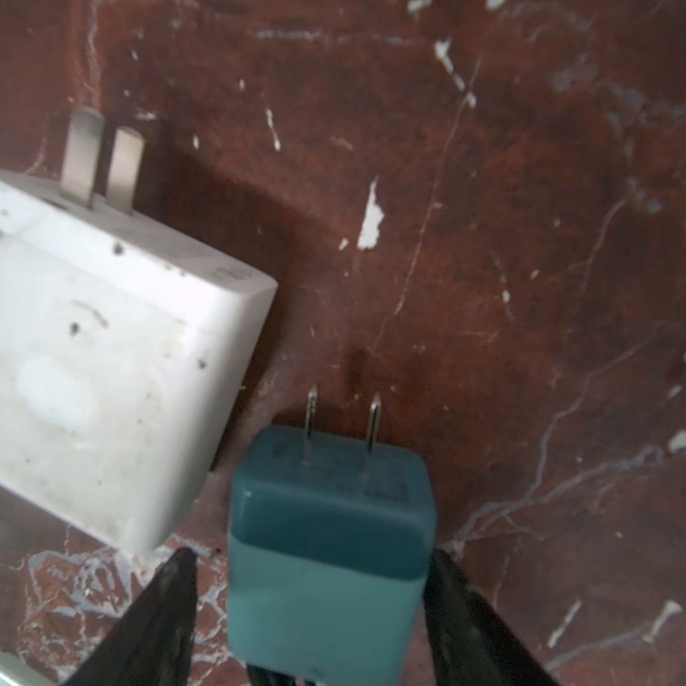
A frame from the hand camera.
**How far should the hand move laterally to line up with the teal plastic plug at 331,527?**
7 mm to the right.

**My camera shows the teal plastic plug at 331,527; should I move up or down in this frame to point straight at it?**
Up.

